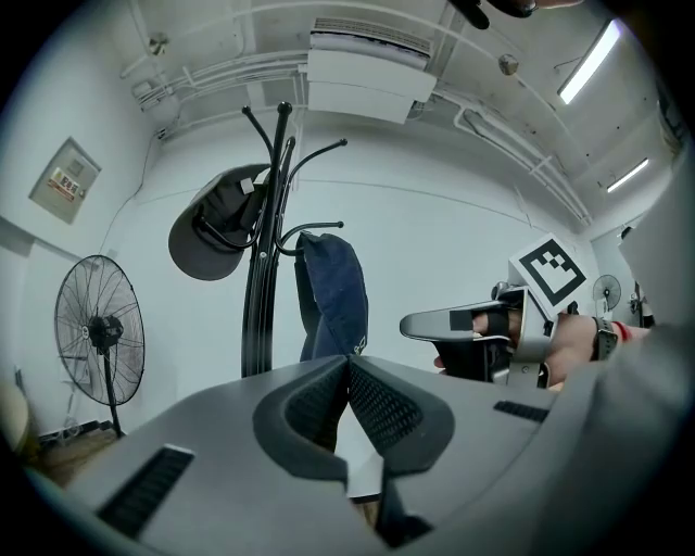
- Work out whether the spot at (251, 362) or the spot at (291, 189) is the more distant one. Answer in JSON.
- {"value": "spot at (291, 189)"}
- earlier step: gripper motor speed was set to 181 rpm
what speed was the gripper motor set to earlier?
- it was set to 181 rpm.
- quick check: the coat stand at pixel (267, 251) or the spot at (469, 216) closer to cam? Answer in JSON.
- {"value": "coat stand at pixel (267, 251)"}
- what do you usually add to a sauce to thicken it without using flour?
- a cornstarch slurry
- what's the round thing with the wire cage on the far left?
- a standing fan
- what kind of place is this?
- an indoor room with white walls
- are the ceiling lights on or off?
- the ceiling lights are on.
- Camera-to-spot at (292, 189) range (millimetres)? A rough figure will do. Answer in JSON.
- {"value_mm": 1006}
